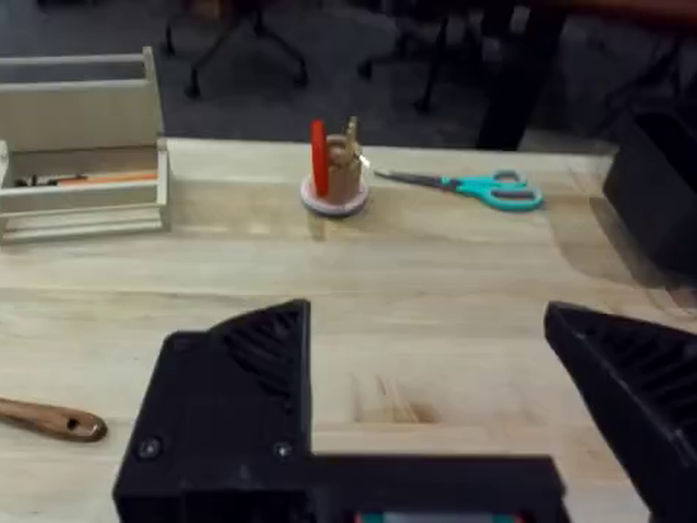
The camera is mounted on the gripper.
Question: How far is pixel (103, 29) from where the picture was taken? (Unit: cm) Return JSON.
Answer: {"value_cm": 281.6}

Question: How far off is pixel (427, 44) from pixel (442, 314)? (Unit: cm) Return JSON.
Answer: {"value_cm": 266.9}

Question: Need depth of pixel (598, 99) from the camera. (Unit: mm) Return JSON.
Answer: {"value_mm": 2753}

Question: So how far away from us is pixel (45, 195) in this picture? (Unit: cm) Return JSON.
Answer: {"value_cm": 55.6}

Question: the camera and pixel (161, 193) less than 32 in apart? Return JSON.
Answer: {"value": true}

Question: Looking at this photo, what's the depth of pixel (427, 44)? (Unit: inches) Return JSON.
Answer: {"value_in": 114.1}

